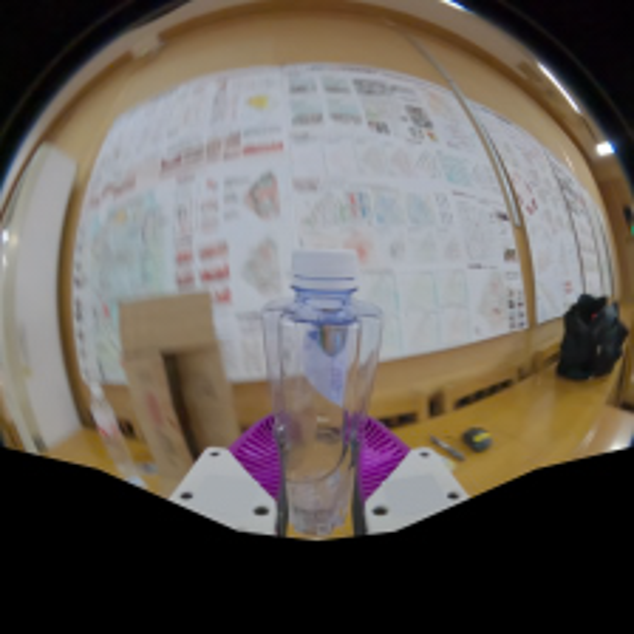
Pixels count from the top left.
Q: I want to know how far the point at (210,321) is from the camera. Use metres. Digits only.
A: 0.434
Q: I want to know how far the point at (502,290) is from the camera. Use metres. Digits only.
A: 0.672
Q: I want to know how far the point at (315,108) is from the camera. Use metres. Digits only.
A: 0.606
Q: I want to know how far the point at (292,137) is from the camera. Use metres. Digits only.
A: 0.603
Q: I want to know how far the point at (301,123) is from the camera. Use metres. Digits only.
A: 0.604
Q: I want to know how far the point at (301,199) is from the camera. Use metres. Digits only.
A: 0.610
